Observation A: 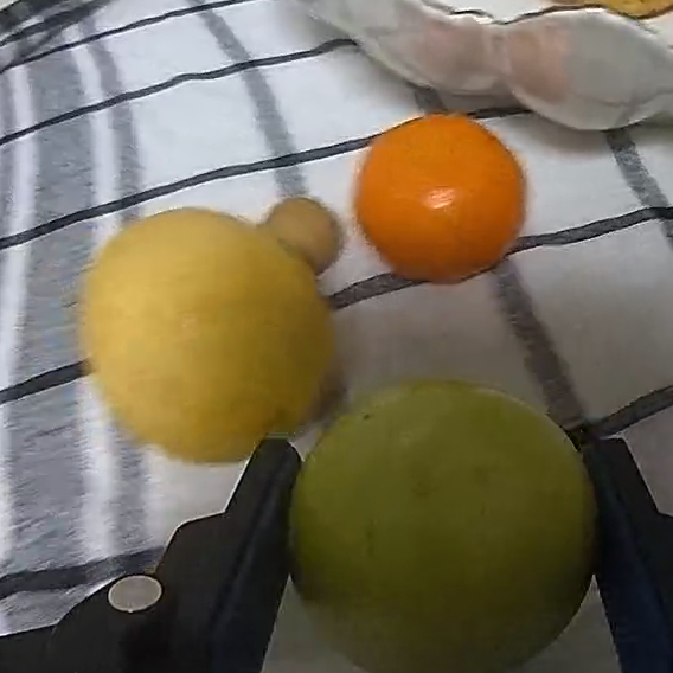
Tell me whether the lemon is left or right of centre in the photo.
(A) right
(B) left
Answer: B
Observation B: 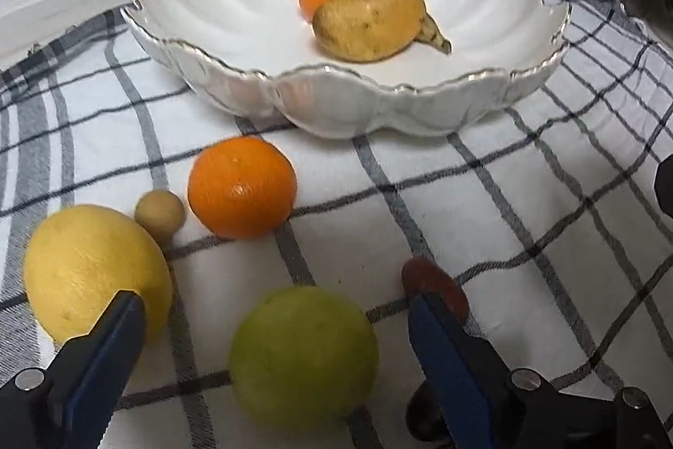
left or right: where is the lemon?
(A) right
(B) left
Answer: B
